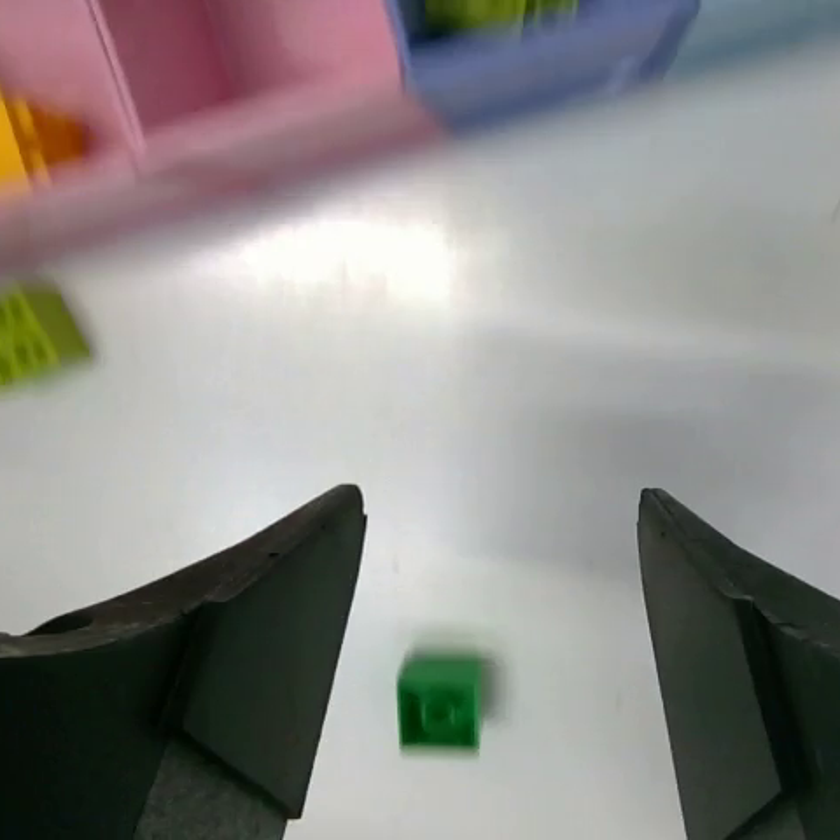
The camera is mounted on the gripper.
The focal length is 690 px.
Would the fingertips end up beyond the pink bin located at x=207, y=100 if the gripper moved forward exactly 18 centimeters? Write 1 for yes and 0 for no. 1
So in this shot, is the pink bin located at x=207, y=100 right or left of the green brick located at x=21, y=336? Right
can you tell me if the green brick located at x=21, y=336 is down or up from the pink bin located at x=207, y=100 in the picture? Down
